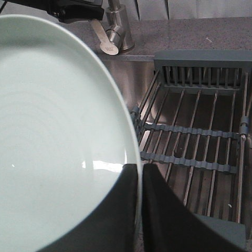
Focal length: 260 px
The z-distance from the camera to the plate seen at 42,131 is sixteen centimetres.
The depth at the surface at 7,210 is seventeen centimetres.
The vector from the surface at 31,222 to the surface at 175,131 has a length of thirty-two centimetres.
Of the two, the surface at 185,129 and the surface at 20,116, the farther is the surface at 185,129.
Comparing the surface at 175,131 and the surface at 31,222, the smaller distance from the camera belongs to the surface at 31,222.
Comparing how far the surface at 193,218 and the surface at 3,173 are from the camera, the farther is the surface at 3,173.
